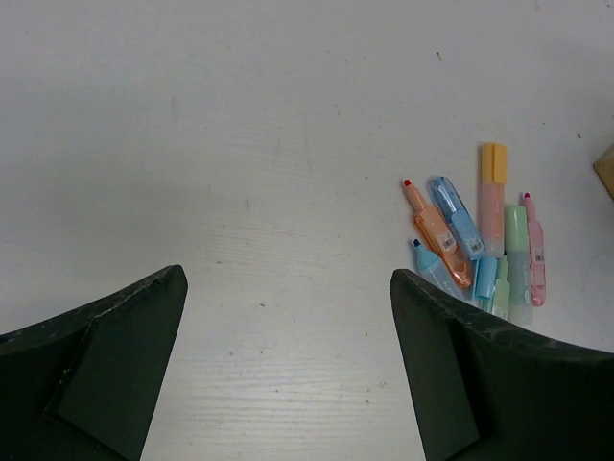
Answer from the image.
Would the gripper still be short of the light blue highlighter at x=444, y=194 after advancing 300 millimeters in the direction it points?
No
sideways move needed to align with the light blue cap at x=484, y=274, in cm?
17.8 centimeters right
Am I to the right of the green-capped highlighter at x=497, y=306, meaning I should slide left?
No
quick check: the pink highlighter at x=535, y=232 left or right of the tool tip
Right
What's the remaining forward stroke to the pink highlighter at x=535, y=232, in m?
0.164 meters
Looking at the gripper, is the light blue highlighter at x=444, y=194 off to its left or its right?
Right
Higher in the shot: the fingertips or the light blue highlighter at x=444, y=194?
The light blue highlighter at x=444, y=194
